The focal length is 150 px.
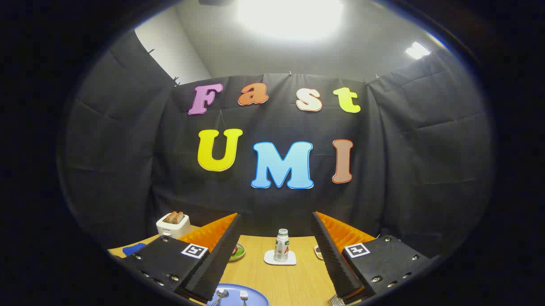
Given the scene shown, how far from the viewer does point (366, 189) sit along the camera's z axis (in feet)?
2.294

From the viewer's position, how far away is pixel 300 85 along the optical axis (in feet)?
3.143

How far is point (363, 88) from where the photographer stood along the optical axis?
0.895 meters

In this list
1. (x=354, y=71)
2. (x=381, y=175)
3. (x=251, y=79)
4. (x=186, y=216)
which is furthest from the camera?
(x=354, y=71)

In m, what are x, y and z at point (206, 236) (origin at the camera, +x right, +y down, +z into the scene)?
(-0.054, 0.075, 0.089)

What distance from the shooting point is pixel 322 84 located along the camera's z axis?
3.138ft

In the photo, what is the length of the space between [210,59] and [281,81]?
61.78 inches

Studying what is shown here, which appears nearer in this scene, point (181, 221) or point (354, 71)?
point (181, 221)

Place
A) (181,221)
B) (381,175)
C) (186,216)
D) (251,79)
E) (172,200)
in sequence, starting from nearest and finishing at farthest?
1. (181,221)
2. (186,216)
3. (381,175)
4. (172,200)
5. (251,79)

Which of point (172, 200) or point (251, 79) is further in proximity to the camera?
point (251, 79)

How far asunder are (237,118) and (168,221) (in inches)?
30.66

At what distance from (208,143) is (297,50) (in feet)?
5.685

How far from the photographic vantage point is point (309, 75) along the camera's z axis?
994mm

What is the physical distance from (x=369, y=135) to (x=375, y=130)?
62 mm

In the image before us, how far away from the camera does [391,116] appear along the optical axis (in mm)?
680

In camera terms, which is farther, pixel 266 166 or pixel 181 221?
pixel 266 166

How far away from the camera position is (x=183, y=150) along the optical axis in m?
0.864

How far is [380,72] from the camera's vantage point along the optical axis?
4.535 feet

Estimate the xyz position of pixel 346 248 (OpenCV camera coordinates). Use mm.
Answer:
(45, 67, 62)

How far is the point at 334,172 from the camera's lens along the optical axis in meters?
0.770

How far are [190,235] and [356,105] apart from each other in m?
1.146

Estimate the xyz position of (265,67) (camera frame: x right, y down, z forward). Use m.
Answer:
(-0.121, -1.453, 1.817)

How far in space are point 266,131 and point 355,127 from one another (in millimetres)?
581
